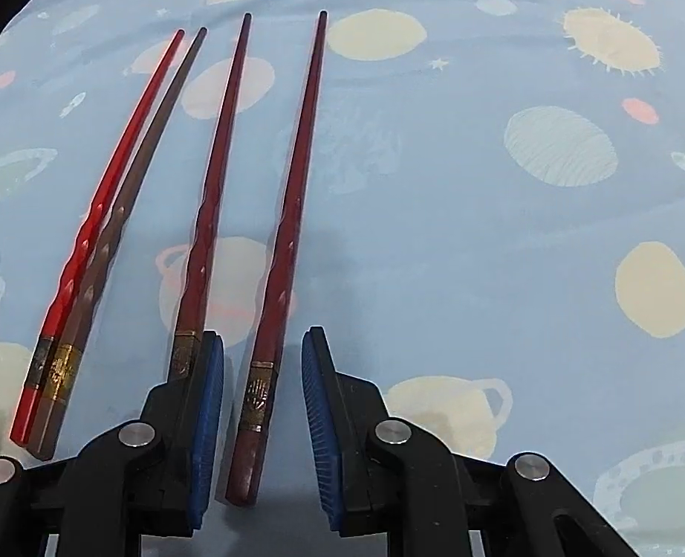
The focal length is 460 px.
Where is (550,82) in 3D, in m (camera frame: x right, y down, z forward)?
(0.100, -0.086, 0.184)

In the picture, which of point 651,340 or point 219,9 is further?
point 219,9

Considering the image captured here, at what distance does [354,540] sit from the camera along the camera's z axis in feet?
0.339

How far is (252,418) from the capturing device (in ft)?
0.392

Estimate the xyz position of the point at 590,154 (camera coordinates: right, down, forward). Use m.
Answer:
(0.101, -0.046, 0.161)

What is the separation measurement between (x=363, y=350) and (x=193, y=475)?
70 mm

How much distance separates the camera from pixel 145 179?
17.3 centimetres

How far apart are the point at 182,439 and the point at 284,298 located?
0.228ft

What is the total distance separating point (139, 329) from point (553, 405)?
128 millimetres

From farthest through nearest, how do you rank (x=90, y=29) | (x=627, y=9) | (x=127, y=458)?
1. (x=90, y=29)
2. (x=627, y=9)
3. (x=127, y=458)

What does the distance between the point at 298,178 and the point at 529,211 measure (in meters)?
0.084

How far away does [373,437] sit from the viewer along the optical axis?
0.077m

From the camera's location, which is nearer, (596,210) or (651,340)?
(651,340)

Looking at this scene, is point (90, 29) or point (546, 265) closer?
point (546, 265)

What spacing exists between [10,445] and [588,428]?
178mm

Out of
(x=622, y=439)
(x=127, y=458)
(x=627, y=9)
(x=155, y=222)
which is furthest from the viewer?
(x=627, y=9)

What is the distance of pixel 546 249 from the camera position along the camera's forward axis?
0.142 m

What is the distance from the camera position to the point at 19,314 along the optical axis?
0.144 m

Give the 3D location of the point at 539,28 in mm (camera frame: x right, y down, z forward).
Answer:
(113, -130, 208)

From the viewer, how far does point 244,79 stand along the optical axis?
0.202 meters

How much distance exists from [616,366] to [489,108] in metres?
0.115

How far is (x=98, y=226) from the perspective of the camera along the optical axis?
0.530 feet

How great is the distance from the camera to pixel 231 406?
4.90 inches
